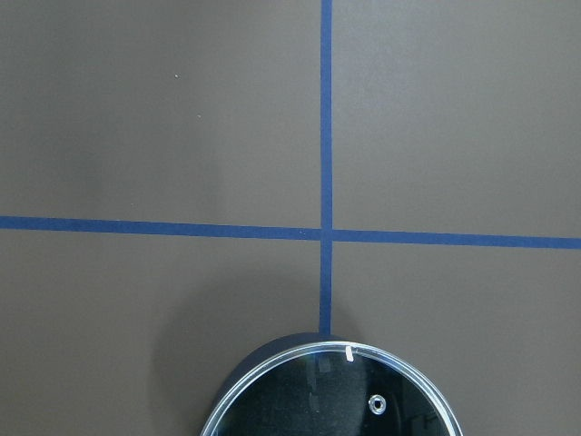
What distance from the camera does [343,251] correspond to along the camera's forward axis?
362mm

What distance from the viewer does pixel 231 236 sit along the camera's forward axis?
35.2 cm

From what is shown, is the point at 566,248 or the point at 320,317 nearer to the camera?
the point at 320,317

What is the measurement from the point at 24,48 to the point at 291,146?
236 millimetres

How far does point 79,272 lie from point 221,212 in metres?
0.121

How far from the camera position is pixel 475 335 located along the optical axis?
1.205ft

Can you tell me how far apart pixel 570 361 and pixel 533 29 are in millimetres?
314

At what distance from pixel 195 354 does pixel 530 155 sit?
13.70 inches

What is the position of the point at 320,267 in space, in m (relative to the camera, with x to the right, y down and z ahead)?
(0.026, 0.040, 0.358)

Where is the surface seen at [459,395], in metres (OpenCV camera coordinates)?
(0.145, 0.150, 0.360)

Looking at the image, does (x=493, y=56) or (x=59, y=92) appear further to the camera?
(x=493, y=56)

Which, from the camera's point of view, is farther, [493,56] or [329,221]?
[493,56]

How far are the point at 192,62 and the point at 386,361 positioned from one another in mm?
286

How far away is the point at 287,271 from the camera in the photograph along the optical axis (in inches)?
13.93

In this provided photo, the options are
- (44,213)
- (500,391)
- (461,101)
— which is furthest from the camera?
(461,101)

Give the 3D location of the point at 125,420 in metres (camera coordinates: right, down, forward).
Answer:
(-0.128, 0.155, 0.326)

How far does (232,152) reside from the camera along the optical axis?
0.359m

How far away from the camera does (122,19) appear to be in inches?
14.18

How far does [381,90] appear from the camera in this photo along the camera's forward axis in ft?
1.253

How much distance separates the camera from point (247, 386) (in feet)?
0.888

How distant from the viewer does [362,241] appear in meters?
0.365

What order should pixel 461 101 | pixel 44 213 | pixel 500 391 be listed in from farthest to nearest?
pixel 461 101, pixel 500 391, pixel 44 213

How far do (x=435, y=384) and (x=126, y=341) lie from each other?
10.16 inches
